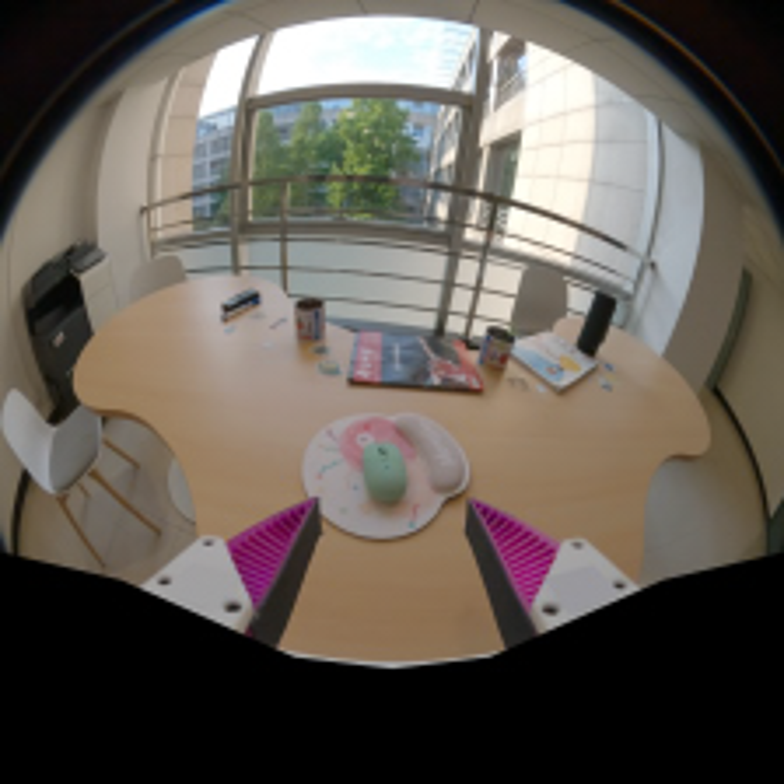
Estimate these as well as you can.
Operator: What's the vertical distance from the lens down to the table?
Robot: The camera is at 37.8cm.
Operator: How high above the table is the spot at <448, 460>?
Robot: It's 2.4cm up.
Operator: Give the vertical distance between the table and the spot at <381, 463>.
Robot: Its height is 3.2cm.
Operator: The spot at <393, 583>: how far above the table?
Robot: It's 0.0cm up.
